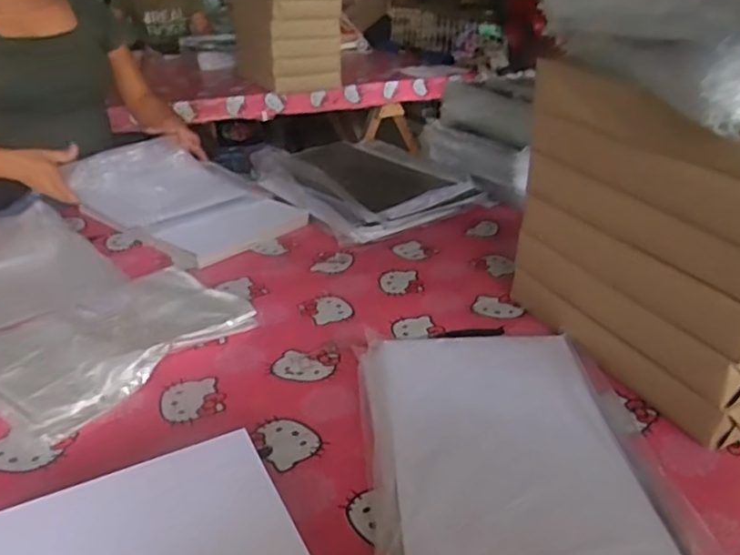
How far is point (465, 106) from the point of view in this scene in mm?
1461

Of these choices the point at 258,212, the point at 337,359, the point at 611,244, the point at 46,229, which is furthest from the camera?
the point at 258,212

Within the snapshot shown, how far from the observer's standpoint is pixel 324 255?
1149 millimetres

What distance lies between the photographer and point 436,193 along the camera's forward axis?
1312mm

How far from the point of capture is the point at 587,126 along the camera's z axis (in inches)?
30.25

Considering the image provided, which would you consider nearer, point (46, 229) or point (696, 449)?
point (696, 449)

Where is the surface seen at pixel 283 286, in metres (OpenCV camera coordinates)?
(-0.142, 0.015, 1.071)

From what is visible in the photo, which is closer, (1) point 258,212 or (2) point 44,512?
(2) point 44,512

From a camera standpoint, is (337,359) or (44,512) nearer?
(44,512)

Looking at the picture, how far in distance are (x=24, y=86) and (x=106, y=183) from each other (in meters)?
0.360

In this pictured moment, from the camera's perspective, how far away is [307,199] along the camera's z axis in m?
1.331

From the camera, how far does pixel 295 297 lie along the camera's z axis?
103.7 cm

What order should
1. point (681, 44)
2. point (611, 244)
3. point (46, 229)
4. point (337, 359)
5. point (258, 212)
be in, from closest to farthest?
point (681, 44) < point (611, 244) < point (337, 359) < point (46, 229) < point (258, 212)

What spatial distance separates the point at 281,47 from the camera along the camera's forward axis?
2409 mm

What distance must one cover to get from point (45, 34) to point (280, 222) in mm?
669

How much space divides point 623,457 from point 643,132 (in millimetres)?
369

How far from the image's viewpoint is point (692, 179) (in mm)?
641

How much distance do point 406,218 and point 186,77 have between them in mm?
1729

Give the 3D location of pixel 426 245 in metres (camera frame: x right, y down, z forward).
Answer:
(0.109, -0.061, 1.186)

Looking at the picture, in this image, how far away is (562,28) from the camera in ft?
2.231

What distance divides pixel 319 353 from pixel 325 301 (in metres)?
0.149

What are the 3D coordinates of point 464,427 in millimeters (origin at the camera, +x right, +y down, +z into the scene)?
(110, 174, 717)

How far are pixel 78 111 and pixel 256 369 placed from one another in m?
1.023
